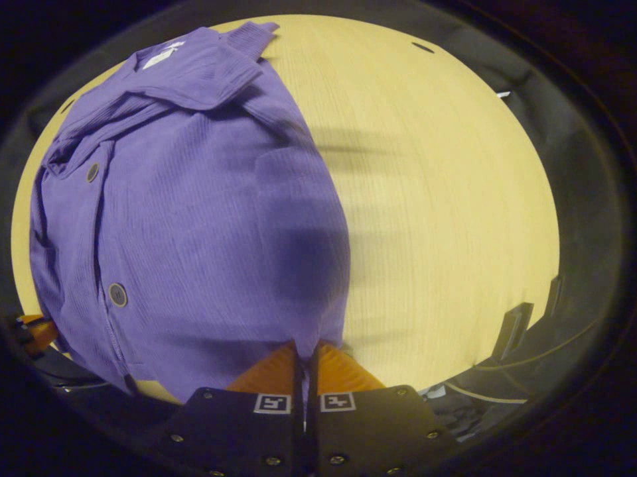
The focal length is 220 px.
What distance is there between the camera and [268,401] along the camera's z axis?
5.9 cm

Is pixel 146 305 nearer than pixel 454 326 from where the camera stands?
Yes

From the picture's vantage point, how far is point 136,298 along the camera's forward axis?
103 mm

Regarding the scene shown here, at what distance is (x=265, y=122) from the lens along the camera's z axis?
127 mm

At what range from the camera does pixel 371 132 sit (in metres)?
0.155

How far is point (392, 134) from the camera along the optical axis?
0.158 meters

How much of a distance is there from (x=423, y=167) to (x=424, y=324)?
14.2cm

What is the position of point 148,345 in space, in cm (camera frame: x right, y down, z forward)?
(-11.8, 8.3, 10.0)

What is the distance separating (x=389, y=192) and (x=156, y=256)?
0.166m

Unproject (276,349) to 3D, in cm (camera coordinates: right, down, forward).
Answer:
(-2.5, 7.8, 11.8)

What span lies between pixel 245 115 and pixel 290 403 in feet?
0.624

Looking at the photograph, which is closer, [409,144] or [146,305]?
[146,305]

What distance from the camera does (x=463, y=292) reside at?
0.154 metres

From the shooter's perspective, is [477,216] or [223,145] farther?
[477,216]

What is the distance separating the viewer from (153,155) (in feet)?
0.375

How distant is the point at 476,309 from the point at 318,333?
0.157 metres

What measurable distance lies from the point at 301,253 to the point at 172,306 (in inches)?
3.59

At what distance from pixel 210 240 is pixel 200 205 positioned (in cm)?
2.6

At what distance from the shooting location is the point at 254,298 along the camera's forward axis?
11.9cm

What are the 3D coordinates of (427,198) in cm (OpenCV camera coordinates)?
(8.6, -3.7, 15.5)

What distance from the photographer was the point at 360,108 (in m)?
0.157
